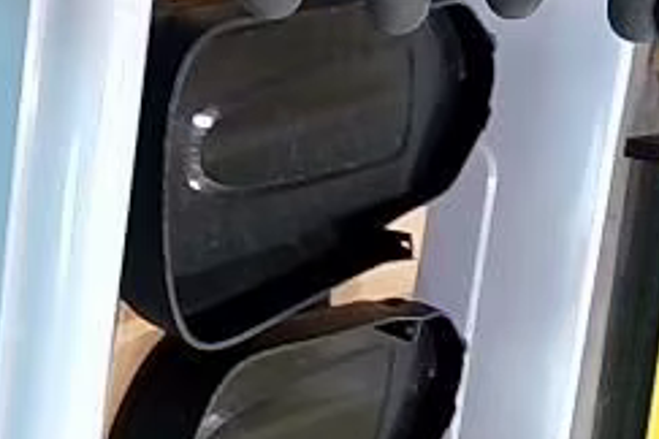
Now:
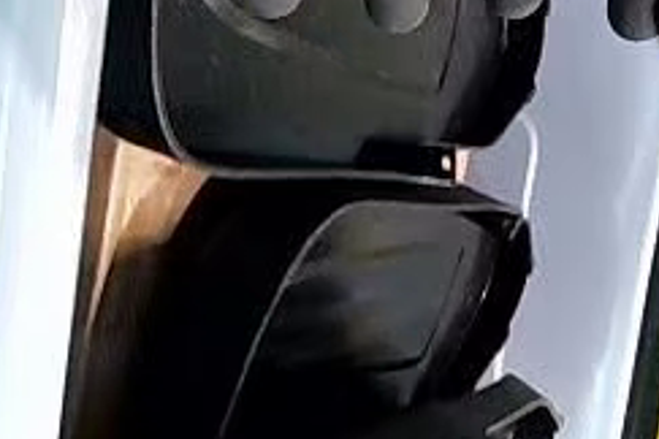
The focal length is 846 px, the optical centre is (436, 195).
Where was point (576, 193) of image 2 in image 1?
[534, 207]
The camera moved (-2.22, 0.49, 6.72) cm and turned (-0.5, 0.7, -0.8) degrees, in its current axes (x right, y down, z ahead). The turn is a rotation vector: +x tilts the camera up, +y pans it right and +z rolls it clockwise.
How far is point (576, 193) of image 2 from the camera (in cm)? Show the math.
Match in image 1: (534, 207)
Lens distortion: small
With the camera's turn undone = (534, 207) rotated by (0.5, -0.7, 0.8) degrees = (523, 201)
Parallax in x = 523 - 576 = -53 px
Pixels from centre = 523 - 436 = 87 px
Depth = (focal length × move right - pixels from centre × move ahead) / parallax = (846 × (-2.22) - 87 × 6.72) / (-53) = (-1878.12 - 584.64) / (-53) = -2462.76 / (-53) = 46.5 cm
